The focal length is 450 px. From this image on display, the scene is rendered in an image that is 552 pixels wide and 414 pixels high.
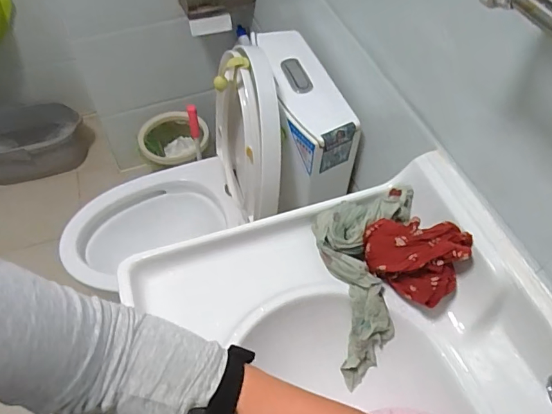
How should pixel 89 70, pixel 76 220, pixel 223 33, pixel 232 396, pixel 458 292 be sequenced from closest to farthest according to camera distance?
1. pixel 232 396
2. pixel 458 292
3. pixel 76 220
4. pixel 223 33
5. pixel 89 70

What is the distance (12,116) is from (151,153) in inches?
25.84

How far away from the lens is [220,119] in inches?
43.39

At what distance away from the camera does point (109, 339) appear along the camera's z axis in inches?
11.89

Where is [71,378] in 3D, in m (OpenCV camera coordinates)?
(-0.129, 0.108, 0.281)

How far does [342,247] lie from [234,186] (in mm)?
627

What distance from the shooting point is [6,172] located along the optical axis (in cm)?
162.2

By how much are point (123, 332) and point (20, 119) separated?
5.561ft

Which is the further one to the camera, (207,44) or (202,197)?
(207,44)

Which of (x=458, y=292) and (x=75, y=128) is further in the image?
(x=75, y=128)

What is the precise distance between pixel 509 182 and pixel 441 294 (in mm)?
175

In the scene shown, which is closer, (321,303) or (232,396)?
(232,396)

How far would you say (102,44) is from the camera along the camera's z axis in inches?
56.77

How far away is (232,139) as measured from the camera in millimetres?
1145

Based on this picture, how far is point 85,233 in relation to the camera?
120.7 centimetres

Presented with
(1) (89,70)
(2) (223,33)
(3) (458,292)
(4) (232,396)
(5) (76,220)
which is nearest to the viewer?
(4) (232,396)

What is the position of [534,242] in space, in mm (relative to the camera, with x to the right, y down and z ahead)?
(318, 43, 547)

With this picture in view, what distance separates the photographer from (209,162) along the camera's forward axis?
1.232 metres

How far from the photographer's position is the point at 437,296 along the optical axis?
1.873 feet

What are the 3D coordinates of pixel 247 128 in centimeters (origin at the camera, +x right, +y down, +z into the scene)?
(-6.0, -16.5, 94.0)

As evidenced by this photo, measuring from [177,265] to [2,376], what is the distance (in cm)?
39.2

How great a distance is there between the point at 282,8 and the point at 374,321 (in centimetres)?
103.1

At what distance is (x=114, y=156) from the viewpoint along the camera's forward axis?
1.694 m
